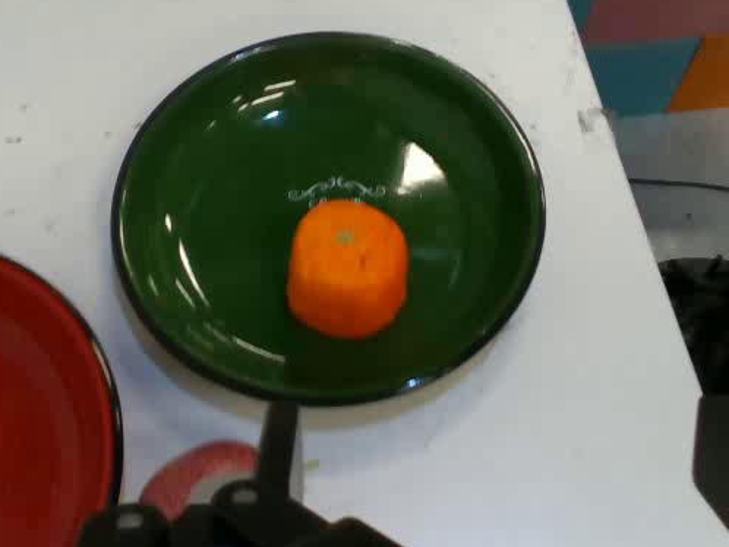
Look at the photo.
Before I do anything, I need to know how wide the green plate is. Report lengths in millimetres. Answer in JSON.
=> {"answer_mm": 219}
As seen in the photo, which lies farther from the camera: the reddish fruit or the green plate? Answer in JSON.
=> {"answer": "green plate"}
